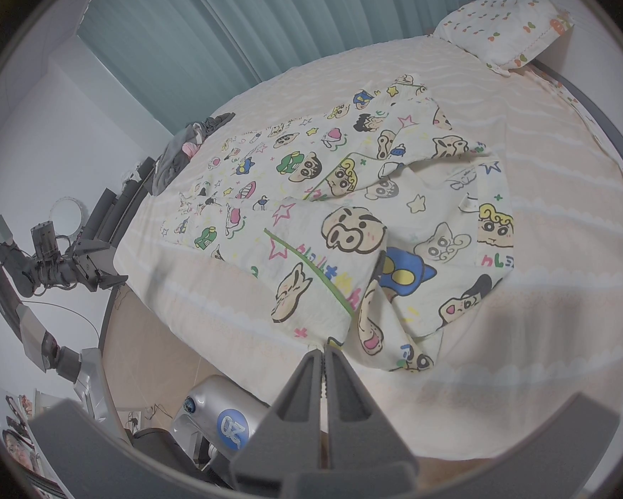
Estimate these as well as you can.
**Question:** Which of the two, the spot at (260, 197) or the spot at (190, 103), is further from the camera?
**Answer:** The spot at (190, 103)

**Question:** What depth would a depth sensor at the camera report for the spot at (230, 185), in m?
**Answer:** 0.338 m

**Question:** If I'm looking through this camera, how far away is the spot at (463, 177), in m?
**Answer:** 0.143 m

**Question:** What's the additional depth of the spot at (161, 179) compared with the spot at (478, 229), in m?
**Answer:** 0.541 m

**Question:** Give me the range from the camera to the spot at (322, 137). I need it in m.
**Answer:** 0.259 m

